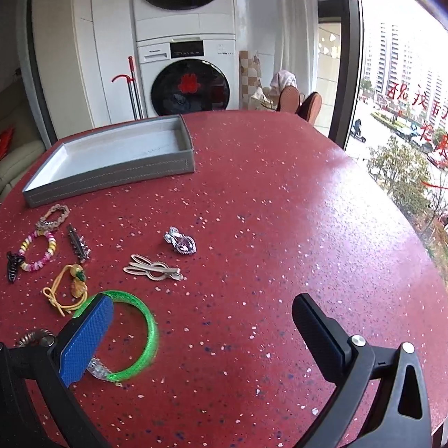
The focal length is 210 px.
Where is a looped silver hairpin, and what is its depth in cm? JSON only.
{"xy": [183, 243], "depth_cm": 20.0}
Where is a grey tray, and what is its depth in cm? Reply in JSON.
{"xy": [152, 148], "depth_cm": 36.0}
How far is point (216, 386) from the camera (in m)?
0.12
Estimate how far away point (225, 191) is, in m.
0.27
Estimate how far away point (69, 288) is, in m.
0.18
